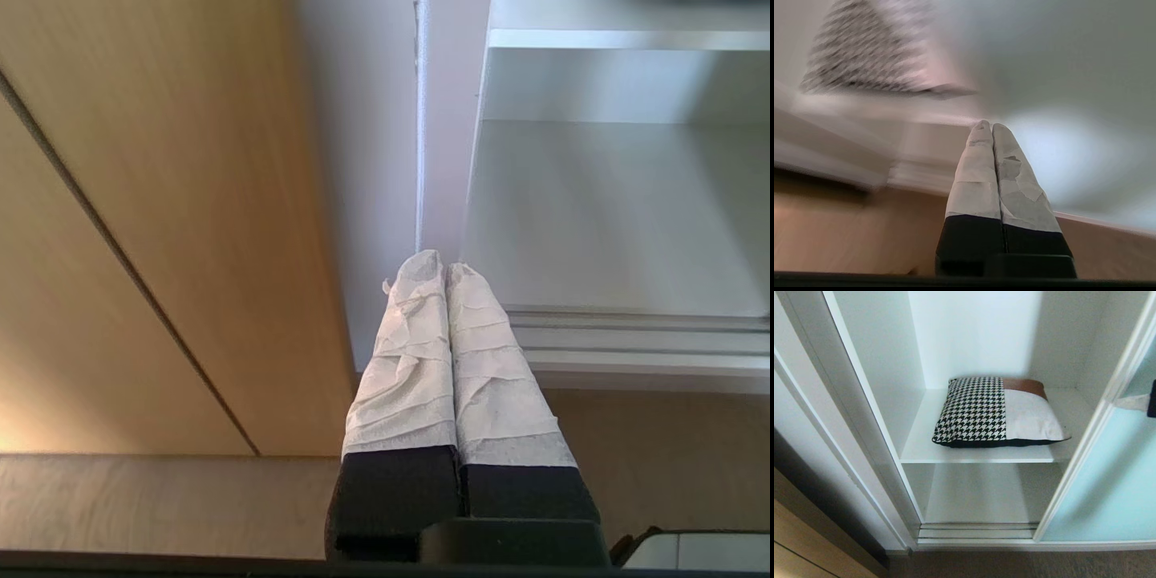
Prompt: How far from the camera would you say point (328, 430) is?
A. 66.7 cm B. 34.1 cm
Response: A

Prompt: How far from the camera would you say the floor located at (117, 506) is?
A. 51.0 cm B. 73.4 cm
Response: B

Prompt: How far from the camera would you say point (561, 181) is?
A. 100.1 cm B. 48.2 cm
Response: A

